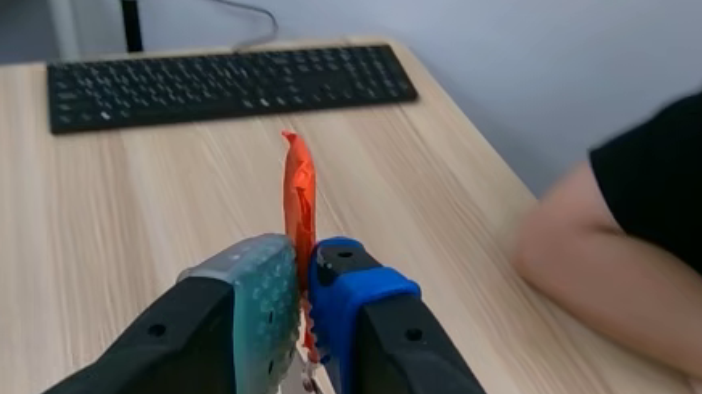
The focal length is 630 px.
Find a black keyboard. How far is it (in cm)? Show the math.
Position in the image: (185, 89)
Edges: (49, 100), (400, 68)
Size in pixels = sqrt((400 - 49)^2 + (100 - 68)^2) = 352 px
Real size: about 41.1 cm
Depth = focal length * real size / size in pixels = 630 * 41.1 / 352 = 73.6 cm
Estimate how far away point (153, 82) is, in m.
0.710
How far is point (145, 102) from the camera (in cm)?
68.5
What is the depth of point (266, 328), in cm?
11.6
